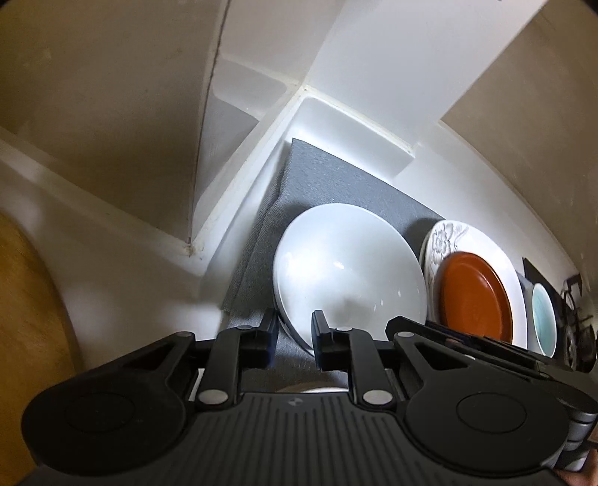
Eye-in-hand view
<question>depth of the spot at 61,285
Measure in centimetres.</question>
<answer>15.7 cm.</answer>
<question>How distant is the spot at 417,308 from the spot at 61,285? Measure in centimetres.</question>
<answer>26.6 cm.</answer>
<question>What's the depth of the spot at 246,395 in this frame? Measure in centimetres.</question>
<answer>6.2 cm.</answer>
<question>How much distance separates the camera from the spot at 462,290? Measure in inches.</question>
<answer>11.3 in.</answer>
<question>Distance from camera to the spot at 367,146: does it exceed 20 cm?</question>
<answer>Yes.</answer>
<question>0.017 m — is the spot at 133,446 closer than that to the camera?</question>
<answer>No.</answer>
